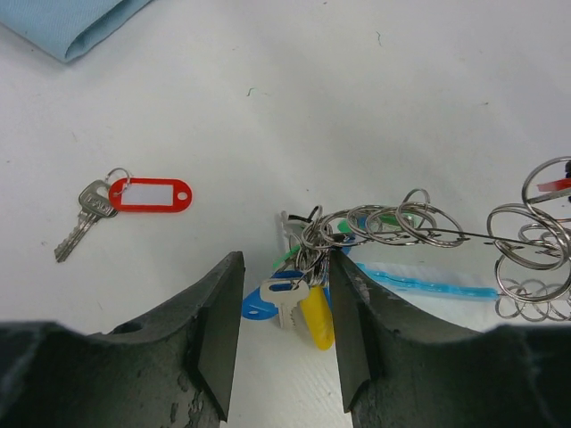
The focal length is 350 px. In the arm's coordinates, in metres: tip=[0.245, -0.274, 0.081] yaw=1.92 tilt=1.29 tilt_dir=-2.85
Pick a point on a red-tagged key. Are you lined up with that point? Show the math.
Red-tagged key: at (147, 195)
Going straight down, the gripper lands at: (277, 270)
Error right in the image ≈ -0.075 m
Error up in the image ≈ 0.054 m
Image right, in the arm's axes = (cos(yaw), sin(yaw)) = (cos(1.92), sin(1.92)) = (-0.342, 0.940)
Image up, in the arm's axes = (-sin(yaw), cos(yaw)) = (-0.940, -0.342)
Move = error right × image right + error up × image up = -0.075 × (-0.342, 0.940) + 0.054 × (-0.940, -0.342) = (-0.025, -0.089) m
Target = tip + move = (0.245, -0.274) + (-0.025, -0.089) = (0.220, -0.363) m
Length of the move = √((-0.025)² + (-0.089)²) = 0.092 m
Lined up (within 0.02 m)? 0.092 ≥ 0.02, so no
